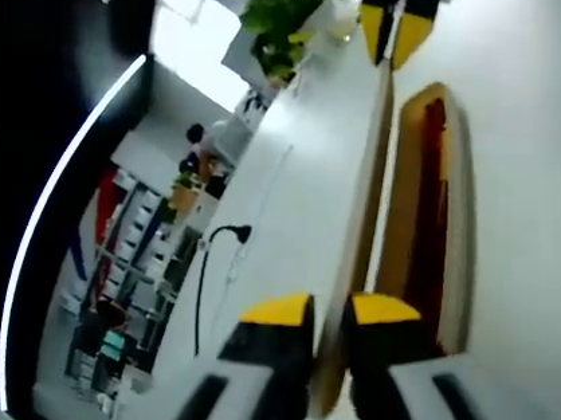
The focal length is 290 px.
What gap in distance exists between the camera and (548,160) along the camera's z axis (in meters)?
0.097

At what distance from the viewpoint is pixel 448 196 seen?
145 millimetres

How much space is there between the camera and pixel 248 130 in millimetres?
2830

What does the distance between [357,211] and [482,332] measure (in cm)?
9.3

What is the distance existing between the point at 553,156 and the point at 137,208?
5.174 m

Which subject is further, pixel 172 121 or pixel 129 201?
pixel 172 121

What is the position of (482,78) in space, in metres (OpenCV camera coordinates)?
(0.163, -0.104, 0.166)

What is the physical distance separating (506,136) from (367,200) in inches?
4.07

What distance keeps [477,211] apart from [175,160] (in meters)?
5.304

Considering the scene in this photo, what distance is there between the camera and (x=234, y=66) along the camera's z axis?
9.127 ft

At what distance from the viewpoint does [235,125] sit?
2701mm

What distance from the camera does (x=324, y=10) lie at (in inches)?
26.00

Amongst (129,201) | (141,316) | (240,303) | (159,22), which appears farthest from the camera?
(129,201)

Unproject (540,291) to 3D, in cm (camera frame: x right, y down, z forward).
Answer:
(11.1, 4.3, 8.1)

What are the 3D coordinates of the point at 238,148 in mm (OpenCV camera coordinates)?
(-421, -587, 2673)

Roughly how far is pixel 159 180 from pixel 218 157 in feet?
8.338

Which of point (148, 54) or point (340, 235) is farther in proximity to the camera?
point (148, 54)

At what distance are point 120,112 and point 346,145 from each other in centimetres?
515.6

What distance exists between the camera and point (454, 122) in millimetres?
159

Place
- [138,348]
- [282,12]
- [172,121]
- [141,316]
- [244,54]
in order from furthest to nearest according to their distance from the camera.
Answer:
[172,121] > [141,316] > [138,348] > [244,54] > [282,12]

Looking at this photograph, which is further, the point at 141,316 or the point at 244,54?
the point at 141,316

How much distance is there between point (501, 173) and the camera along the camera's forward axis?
0.414ft

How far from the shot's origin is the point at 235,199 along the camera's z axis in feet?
2.703
